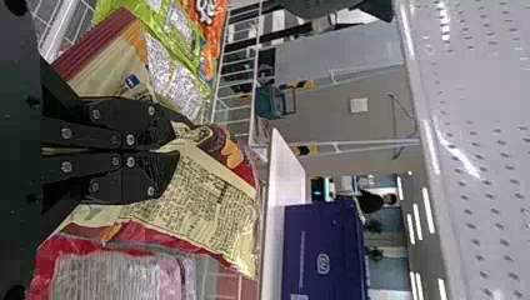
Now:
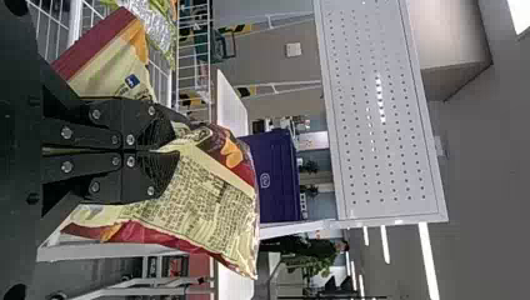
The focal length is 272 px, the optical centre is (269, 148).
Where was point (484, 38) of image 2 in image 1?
out of view
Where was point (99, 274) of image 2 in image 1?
out of view
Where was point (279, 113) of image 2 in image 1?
[342, 173]
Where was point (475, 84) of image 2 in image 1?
out of view
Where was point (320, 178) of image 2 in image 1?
[386, 239]
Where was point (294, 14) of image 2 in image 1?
[360, 69]
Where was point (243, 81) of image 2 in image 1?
[301, 138]
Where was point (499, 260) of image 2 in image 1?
out of view
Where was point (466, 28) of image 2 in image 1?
out of view
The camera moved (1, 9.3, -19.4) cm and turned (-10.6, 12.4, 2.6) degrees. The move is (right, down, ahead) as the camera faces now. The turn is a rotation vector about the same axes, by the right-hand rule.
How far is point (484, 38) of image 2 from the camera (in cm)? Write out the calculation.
In image 1: out of view, so can't triangulate
Estimated depth ~ 212.6 cm
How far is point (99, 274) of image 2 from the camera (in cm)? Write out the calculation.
In image 1: out of view, so can't triangulate
Estimated depth ~ 152.5 cm
